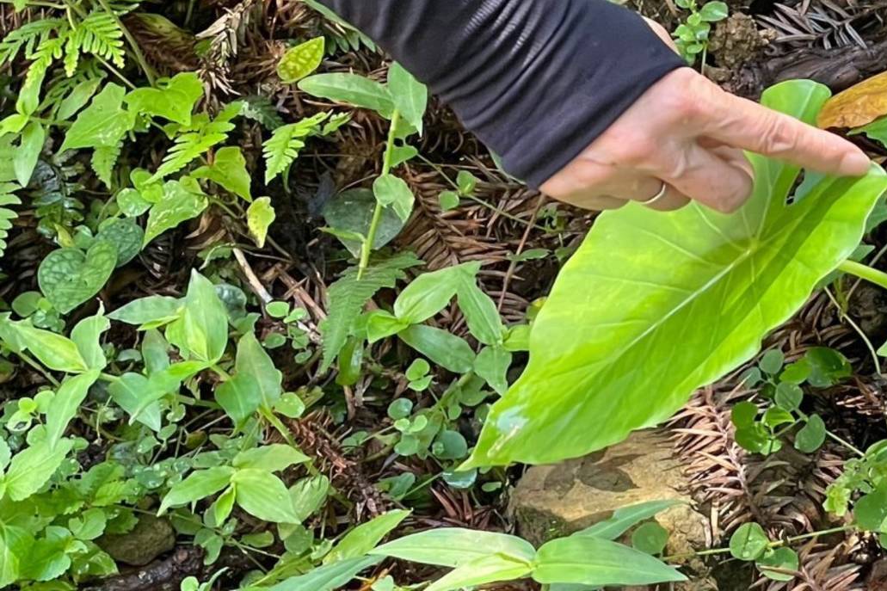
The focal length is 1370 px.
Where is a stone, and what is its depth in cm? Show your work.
Pixel: (607, 493)
Endpoints: (512, 495), (687, 491)
Span in pixels = √((687 − 512)² + (495 − 491)²) = 175 px
Actual span ≈ 8.6 cm
Depth = focal length × actual span / span in pixels = 1370 × 8.6 / 175 = 67.3 cm
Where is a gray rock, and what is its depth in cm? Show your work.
Pixel: (140, 542)
Endpoints: (102, 550), (175, 532)
Span in pixels = √((175 − 102)² + (550 − 532)²) = 75 px
Actual span ≈ 3.8 cm
Depth = focal length × actual span / span in pixels = 1370 × 3.8 / 75 = 69.4 cm
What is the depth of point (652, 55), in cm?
52.4
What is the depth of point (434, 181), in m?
0.78
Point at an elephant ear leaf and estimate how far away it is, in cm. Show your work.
Pixel: (674, 304)
Endpoints: (464, 465), (872, 165)
Span in pixels = √((872 − 464)² + (465 − 165)²) = 506 px
Actual span ≈ 22.4 cm
Depth = focal length × actual span / span in pixels = 1370 × 22.4 / 506 = 60.6 cm
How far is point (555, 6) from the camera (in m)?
0.53
